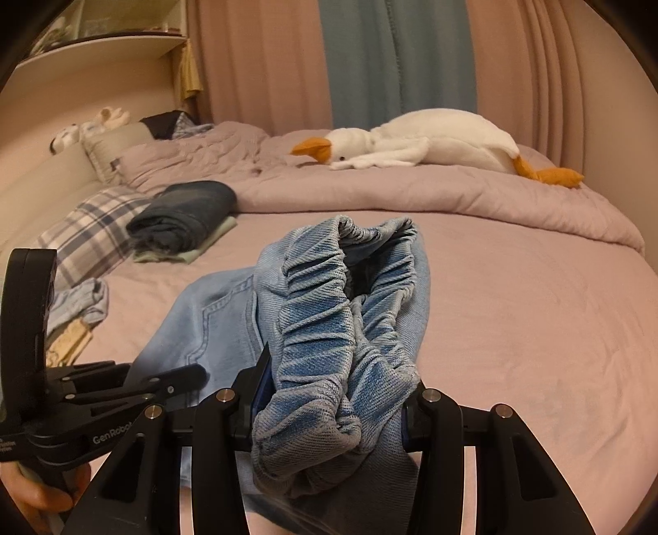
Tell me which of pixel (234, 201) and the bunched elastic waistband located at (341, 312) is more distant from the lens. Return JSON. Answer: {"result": "pixel (234, 201)"}
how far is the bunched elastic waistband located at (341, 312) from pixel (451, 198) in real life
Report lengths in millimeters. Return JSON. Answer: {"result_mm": 493}
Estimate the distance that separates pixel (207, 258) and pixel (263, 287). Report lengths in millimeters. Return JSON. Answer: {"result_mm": 412}
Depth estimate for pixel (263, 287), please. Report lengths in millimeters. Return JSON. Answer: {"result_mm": 114}
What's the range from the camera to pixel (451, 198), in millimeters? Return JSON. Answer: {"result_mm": 469}
